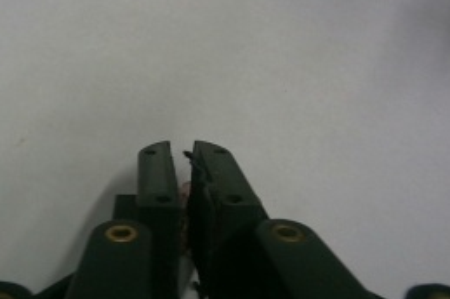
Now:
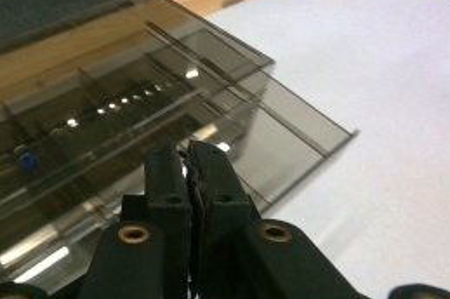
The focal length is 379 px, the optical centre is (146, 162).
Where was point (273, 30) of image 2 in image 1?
out of view
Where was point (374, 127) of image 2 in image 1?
out of view
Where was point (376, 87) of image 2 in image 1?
out of view
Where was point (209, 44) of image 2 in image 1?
out of view
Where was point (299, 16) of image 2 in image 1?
out of view
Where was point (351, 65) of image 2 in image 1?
out of view
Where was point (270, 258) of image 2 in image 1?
on the gripper
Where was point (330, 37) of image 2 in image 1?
out of view
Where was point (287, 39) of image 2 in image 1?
out of view
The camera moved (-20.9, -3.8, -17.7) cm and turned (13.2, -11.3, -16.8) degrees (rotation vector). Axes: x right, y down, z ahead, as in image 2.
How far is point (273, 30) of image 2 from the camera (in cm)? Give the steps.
In image 1: out of view, so can't triangulate
Depth ≈ 46.5 cm
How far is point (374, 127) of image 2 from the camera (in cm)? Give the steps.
In image 1: out of view, so can't triangulate
Depth ≈ 36.8 cm
